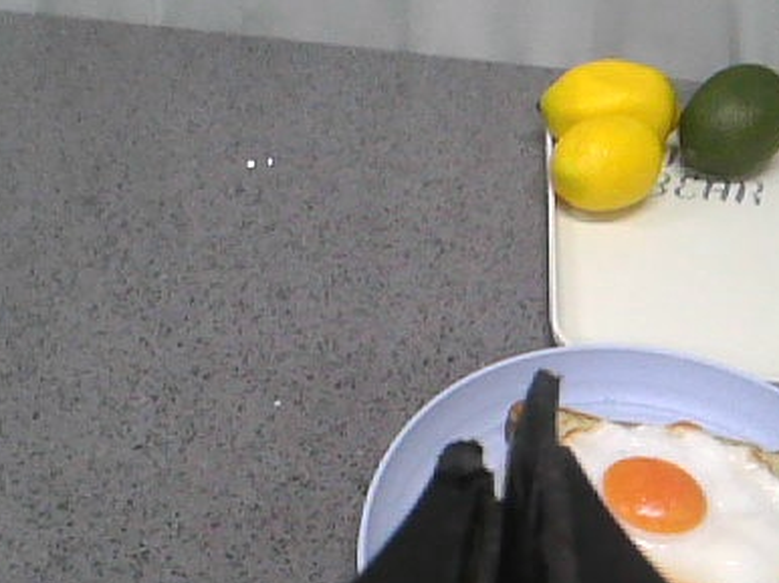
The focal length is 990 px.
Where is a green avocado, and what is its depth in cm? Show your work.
Pixel: (733, 124)
Endpoints: (699, 87), (770, 159)
Size in the image = √((770 - 699)² + (159 - 87)²) = 101 px
Physical size ≈ 6.4 cm
Depth = focal length × physical size / size in the image = 990 × 6.4 / 101 = 62.7 cm
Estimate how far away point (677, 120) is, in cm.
64.6
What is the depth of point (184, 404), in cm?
44.3
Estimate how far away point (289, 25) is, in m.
0.740
